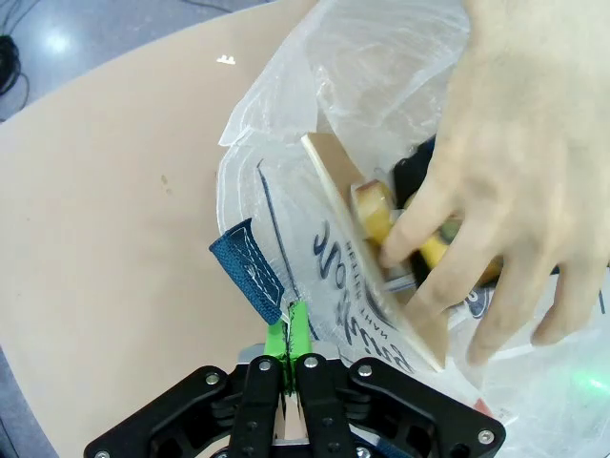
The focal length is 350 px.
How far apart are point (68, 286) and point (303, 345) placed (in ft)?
1.132

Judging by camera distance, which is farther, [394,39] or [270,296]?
[394,39]

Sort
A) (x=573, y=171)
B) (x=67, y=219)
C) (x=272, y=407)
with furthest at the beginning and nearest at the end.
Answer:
1. (x=67, y=219)
2. (x=573, y=171)
3. (x=272, y=407)

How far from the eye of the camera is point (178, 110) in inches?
13.56

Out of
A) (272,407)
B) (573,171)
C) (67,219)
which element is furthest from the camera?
(67,219)

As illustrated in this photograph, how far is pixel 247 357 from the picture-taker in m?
0.117

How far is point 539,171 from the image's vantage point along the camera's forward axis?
114 millimetres

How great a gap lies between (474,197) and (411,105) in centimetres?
24.5

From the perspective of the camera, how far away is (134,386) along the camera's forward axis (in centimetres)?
33.8

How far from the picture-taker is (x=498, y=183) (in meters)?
0.125

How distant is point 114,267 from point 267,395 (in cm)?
31.6

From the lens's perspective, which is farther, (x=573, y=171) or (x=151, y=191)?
(x=151, y=191)

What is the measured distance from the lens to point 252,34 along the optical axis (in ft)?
1.154

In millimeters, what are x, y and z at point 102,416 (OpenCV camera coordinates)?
(-249, 225, 333)

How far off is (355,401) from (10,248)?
0.444 meters

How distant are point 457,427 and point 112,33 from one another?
5.603 feet

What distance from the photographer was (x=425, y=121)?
1.136ft

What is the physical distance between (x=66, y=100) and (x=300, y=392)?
0.427m

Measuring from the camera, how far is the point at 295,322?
0.444 feet

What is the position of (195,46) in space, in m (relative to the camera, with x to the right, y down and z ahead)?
(-0.126, -0.217, 0.346)

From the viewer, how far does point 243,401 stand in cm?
8.7

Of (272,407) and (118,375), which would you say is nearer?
(272,407)

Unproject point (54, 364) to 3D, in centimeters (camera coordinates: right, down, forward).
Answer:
(-31.0, 16.1, 32.7)
